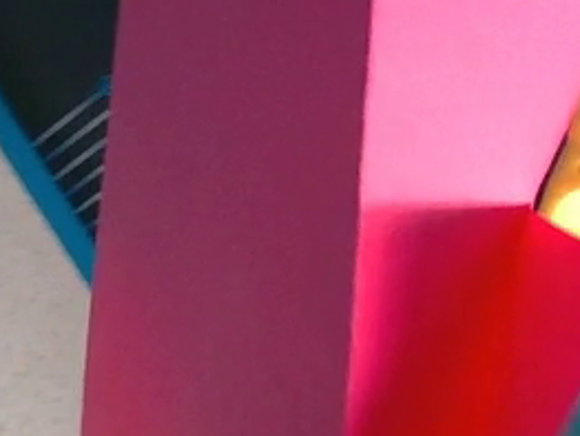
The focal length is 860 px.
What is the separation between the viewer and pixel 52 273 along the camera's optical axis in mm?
696

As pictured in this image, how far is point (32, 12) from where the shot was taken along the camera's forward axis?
80.4 centimetres

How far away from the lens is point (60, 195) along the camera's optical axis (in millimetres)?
794

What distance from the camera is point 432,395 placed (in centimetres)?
10.5

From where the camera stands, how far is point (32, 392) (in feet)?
1.910

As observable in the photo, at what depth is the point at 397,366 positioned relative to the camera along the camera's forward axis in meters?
0.101

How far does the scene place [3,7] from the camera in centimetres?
81.0

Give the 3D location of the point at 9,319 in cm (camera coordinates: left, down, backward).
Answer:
(20.3, 7.4, -61.2)

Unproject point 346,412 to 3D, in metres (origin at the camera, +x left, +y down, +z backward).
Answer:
(-0.006, 0.022, -0.096)

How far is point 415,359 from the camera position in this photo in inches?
4.05

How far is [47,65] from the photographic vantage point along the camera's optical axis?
0.806 metres
